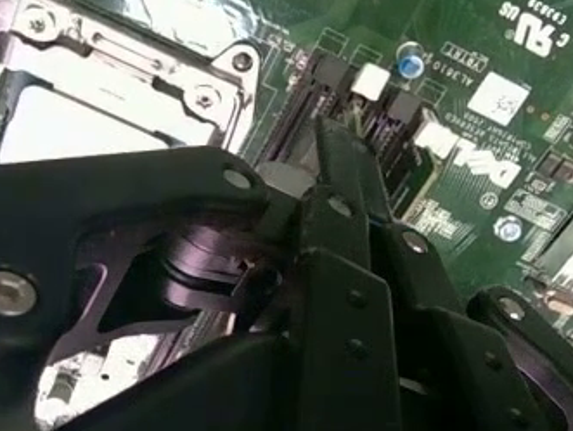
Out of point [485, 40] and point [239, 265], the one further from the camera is point [485, 40].
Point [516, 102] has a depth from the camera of 0.186 metres.
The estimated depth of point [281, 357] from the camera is 0.089 metres.
